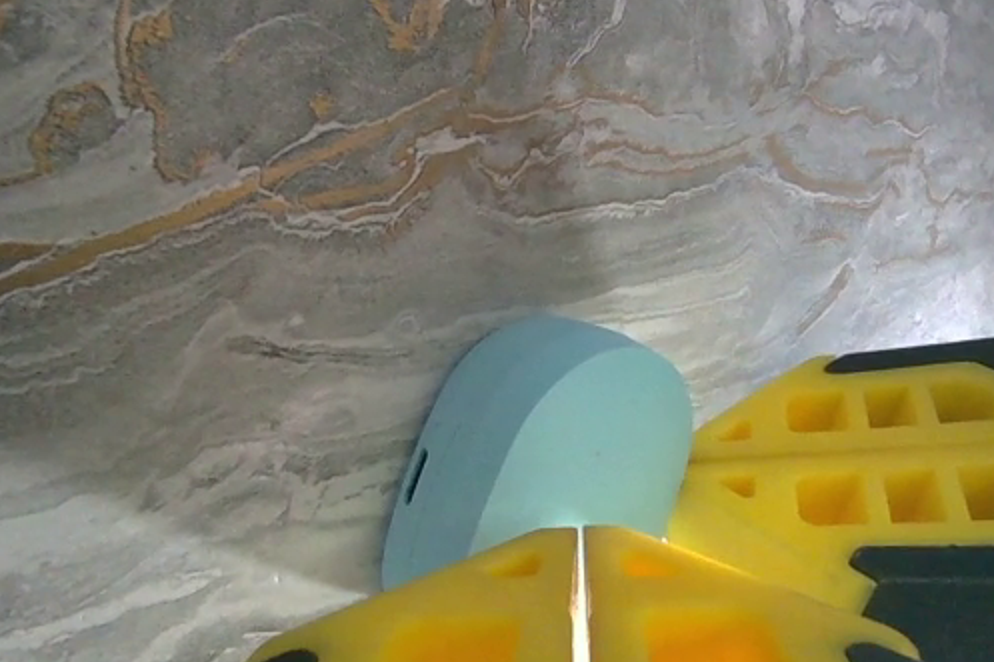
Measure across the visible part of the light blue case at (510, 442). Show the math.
True size ≈ 4.5 cm
Edge pixels: (409, 463), (691, 407)
Size in the image = √((691 - 409)² + (463 - 407)²) = 288 px
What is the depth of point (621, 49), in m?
0.131
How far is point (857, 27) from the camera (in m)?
0.173
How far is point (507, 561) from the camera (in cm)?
8.0
